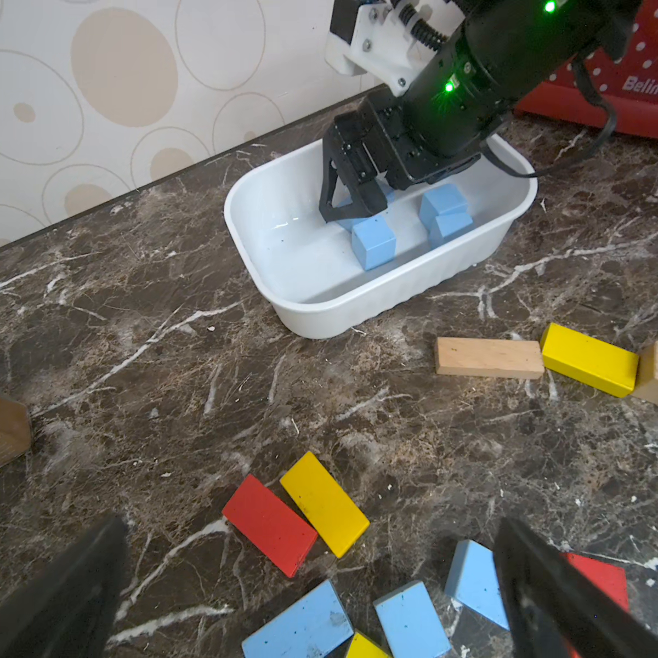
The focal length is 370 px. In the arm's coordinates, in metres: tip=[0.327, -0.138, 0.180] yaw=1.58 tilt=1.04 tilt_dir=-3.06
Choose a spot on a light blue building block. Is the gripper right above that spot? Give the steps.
Light blue building block: at (309, 629)
Going straight down, the gripper lands at: (343, 561)
Gap right in the picture ≈ -0.020 m
Gap up in the picture ≈ -0.032 m
Picture right, in the arm's axes = (cos(yaw), sin(yaw)) = (cos(1.58), sin(1.58)) = (-0.009, 1.000)
Picture up, in the arm's axes = (-sin(yaw), cos(yaw)) = (-1.000, -0.009)
Move = gap right × picture right + gap up × picture up = -0.020 × (-0.009, 1.000) + (-0.032) × (-1.000, -0.009) = (0.032, -0.020) m
New position = tip + move = (0.327, -0.138) + (0.032, -0.020) = (0.359, -0.158) m
Distance to move = √(0.032² + (-0.020)²) = 0.038 m
Lined up (within 0.02 m)? 0.038 ≥ 0.02, so no
